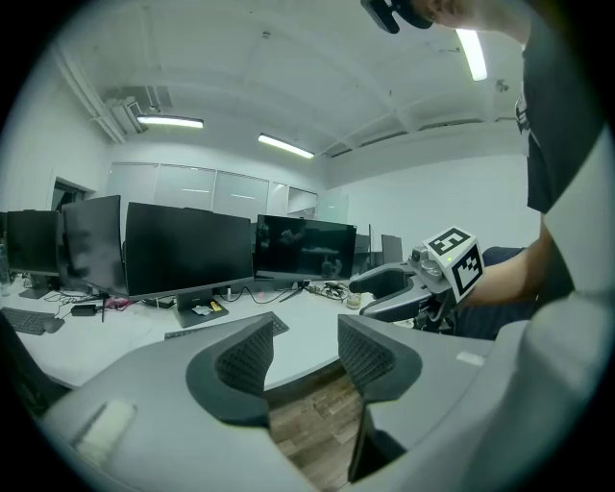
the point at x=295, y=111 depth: 226.3 cm
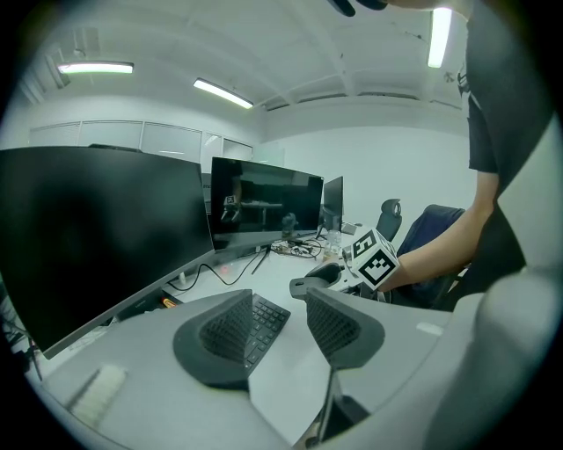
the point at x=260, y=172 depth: 52.1 cm
